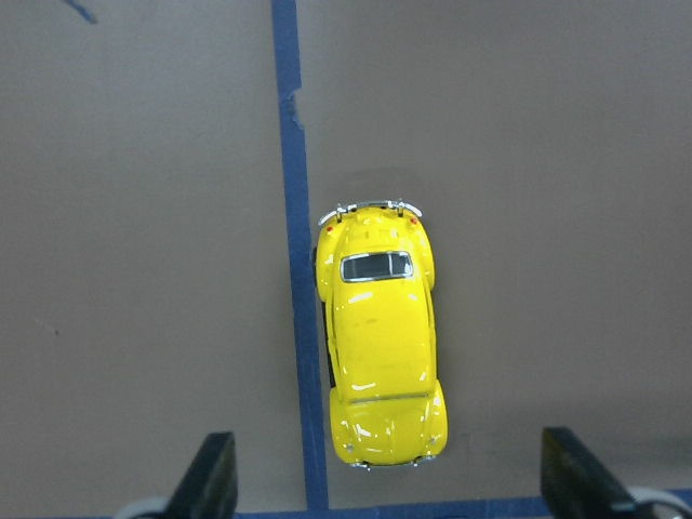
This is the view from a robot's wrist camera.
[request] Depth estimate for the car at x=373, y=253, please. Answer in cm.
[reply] Approx. 18.8 centimeters.
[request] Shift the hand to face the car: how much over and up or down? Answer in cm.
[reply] Left 0.2 centimeters, up 5.6 centimeters.
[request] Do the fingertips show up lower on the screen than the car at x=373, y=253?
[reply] Yes.
